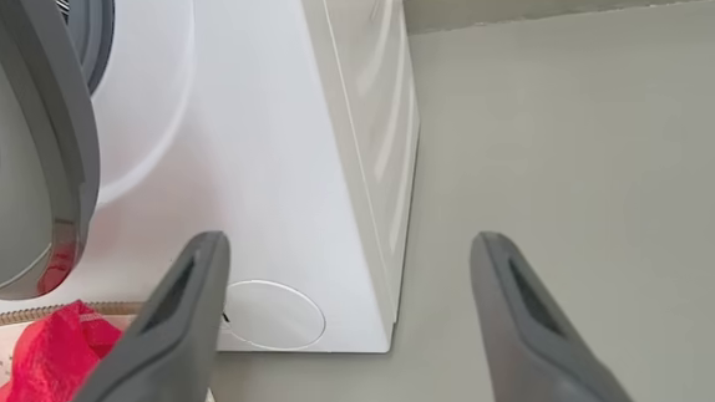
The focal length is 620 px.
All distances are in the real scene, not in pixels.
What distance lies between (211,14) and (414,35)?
2.695 ft

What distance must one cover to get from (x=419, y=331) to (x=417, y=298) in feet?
0.146

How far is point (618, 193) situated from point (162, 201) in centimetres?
52.1

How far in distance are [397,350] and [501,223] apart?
0.211 meters

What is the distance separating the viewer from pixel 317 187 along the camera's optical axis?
0.471 meters

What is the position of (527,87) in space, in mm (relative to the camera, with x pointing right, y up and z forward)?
(263, 175, 946)

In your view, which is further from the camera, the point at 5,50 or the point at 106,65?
the point at 106,65

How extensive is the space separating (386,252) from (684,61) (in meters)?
0.618

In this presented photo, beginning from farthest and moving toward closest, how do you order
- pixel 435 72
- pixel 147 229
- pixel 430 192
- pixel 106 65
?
1. pixel 435 72
2. pixel 430 192
3. pixel 147 229
4. pixel 106 65

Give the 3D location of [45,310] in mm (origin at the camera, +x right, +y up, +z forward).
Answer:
(-292, -103, 568)

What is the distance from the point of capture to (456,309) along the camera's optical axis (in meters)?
0.647

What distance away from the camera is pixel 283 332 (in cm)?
59.4

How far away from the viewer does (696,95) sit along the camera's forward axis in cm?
85.3

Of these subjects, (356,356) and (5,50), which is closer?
(5,50)

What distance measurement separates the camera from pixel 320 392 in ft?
1.982

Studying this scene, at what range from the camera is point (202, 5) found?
0.384 m

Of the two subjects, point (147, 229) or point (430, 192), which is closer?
point (147, 229)

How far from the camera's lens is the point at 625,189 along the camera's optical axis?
0.737 metres

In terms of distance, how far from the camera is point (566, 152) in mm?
811

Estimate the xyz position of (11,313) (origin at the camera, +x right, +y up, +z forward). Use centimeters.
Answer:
(-32.6, -10.7, 57.2)

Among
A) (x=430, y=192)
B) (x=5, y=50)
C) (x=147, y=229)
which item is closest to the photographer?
(x=5, y=50)

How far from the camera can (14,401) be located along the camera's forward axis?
463 mm

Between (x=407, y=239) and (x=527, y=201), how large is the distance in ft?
0.506
